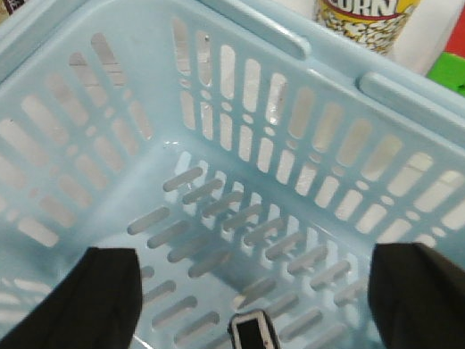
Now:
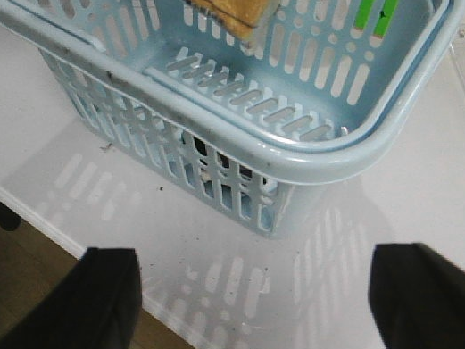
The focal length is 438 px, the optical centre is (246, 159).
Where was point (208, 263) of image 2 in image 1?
out of view
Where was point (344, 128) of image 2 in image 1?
hidden
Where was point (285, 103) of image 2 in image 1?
[315, 240]
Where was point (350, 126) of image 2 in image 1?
hidden
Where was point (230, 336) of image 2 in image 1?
out of view
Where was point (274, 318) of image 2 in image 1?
out of view
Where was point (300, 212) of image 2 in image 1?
out of view
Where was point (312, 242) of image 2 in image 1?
out of view
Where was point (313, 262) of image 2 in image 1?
out of view
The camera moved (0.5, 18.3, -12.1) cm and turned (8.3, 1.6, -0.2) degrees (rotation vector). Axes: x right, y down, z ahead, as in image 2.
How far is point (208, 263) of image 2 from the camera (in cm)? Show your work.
Same point in image 1: out of view, so can't triangulate
Depth by eye ~ 38.8 cm
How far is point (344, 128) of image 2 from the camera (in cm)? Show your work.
Same point in image 1: hidden, so can't triangulate
Depth by eye ~ 46.4 cm
